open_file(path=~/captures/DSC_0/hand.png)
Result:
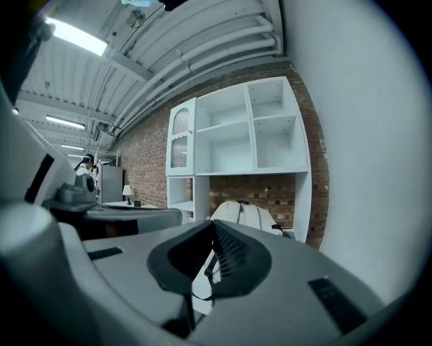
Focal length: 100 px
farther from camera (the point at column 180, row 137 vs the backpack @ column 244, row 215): The point at column 180, row 137
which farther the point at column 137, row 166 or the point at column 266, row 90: The point at column 137, row 166
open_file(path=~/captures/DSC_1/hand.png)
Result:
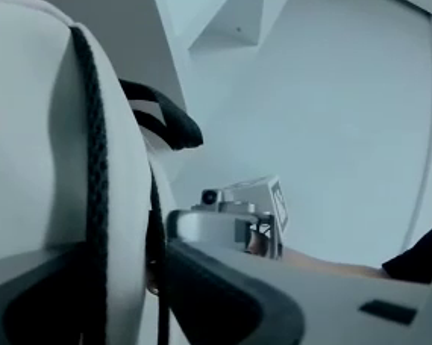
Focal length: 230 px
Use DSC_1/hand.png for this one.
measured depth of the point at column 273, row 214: 24 cm
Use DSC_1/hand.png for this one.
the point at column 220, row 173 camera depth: 83 cm
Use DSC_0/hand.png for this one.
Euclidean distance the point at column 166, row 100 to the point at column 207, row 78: 81 cm
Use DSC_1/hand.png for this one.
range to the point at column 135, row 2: 17 cm
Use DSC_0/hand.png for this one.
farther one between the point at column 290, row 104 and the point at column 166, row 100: The point at column 166, row 100
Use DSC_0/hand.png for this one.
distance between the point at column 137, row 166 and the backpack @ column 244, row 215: 206 cm
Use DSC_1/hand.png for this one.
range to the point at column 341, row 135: 86 cm
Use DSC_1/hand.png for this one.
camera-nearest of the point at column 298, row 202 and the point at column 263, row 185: The point at column 263, row 185
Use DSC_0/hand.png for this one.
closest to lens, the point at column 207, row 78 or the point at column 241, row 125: The point at column 241, row 125
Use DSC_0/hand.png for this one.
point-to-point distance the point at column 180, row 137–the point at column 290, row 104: 83 cm
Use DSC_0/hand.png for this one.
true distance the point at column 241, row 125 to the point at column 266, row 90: 37 cm
